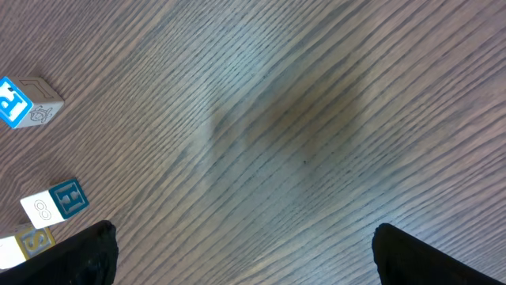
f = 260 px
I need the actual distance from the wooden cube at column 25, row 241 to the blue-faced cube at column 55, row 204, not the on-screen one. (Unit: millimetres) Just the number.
60
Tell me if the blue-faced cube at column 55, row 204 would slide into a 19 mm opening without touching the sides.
nope
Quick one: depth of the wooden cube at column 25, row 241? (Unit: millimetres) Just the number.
239
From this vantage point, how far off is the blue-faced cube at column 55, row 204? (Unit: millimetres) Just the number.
220
